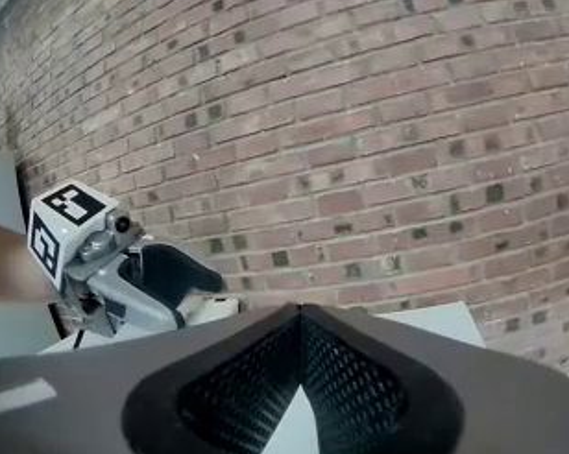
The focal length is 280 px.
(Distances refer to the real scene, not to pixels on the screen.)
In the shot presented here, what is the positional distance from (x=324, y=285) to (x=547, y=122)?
665 mm

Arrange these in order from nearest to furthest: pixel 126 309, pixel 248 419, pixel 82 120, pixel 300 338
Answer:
pixel 248 419
pixel 300 338
pixel 126 309
pixel 82 120

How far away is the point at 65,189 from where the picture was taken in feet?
0.852

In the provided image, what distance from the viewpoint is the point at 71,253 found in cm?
23.2

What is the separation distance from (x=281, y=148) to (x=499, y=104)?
518 mm

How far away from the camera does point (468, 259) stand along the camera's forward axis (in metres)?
0.582

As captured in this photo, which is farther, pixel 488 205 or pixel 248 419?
pixel 488 205

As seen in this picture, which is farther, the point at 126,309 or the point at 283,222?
the point at 283,222

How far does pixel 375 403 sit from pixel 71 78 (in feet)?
4.204

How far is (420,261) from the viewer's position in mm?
618

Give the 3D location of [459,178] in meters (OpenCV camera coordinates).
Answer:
(0.386, -0.097, 0.542)

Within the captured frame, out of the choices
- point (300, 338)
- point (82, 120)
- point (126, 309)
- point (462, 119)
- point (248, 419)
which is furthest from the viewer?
point (82, 120)

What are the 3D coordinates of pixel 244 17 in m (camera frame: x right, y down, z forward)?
(-0.113, -0.529, 0.587)

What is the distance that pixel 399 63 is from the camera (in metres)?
0.512

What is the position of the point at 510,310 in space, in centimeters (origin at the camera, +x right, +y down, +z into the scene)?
(55.7, 23.6, 57.9)

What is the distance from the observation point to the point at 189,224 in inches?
31.12

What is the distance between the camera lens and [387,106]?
0.548m

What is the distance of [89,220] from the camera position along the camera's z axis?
25.1cm

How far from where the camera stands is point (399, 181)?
23.03 inches

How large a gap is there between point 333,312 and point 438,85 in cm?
60.7

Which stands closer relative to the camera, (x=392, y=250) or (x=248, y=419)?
(x=248, y=419)

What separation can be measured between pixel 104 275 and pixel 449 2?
78.5cm

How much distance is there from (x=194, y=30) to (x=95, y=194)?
616 mm
